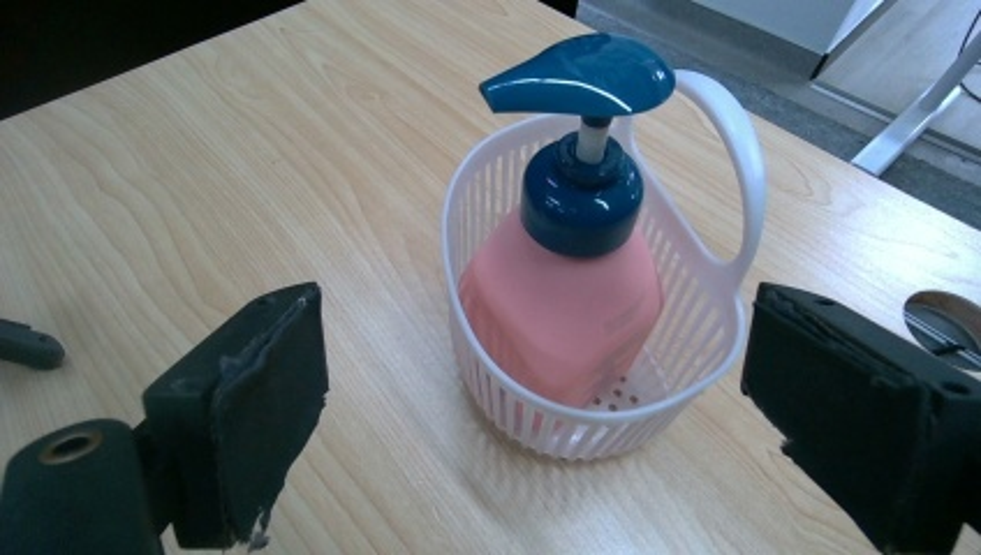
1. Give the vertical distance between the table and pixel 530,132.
It's 89 millimeters up.
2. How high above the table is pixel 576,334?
It's 88 millimeters up.
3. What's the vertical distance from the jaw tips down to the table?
I'd estimate 144 millimeters.
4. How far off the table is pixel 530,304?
Its height is 94 millimeters.
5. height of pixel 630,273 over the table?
Its height is 102 millimeters.
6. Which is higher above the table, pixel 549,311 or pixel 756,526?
Pixel 549,311 is higher.
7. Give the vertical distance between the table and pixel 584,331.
Its height is 89 millimeters.
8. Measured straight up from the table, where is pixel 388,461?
It's 0 millimeters up.
